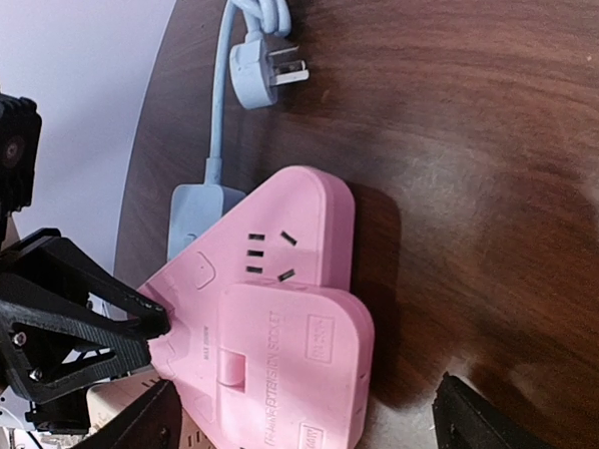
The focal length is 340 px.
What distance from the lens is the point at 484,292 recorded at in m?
0.098

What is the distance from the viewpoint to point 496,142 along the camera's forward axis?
9.8 centimetres

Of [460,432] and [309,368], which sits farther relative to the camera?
[309,368]

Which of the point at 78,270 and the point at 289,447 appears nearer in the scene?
the point at 289,447

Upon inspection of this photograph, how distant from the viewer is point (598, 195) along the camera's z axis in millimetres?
72

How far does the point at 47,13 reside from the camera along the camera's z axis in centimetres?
31.7

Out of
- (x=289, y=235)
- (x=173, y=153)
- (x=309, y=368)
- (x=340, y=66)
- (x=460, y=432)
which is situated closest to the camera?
(x=460, y=432)

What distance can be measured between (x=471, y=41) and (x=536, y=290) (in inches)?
3.57

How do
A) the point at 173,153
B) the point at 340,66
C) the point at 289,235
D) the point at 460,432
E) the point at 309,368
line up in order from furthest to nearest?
the point at 173,153 > the point at 340,66 > the point at 289,235 > the point at 309,368 > the point at 460,432

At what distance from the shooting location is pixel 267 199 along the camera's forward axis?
0.416 ft

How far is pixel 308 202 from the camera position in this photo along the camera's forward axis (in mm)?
119

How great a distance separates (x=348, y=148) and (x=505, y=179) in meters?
0.071

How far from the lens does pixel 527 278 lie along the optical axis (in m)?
0.088

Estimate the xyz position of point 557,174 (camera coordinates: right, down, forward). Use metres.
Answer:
(0.079, -0.015, 0.082)

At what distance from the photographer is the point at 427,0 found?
0.382 feet

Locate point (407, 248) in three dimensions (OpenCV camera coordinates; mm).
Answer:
(40, 9, 122)

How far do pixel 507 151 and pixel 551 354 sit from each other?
66mm

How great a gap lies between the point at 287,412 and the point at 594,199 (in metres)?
0.115

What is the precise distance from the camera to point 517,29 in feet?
0.293

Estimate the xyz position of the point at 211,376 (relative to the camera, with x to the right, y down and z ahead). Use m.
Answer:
(-0.038, 0.067, 0.136)

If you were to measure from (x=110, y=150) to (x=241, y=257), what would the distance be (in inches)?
16.46

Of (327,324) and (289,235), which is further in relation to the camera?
(289,235)
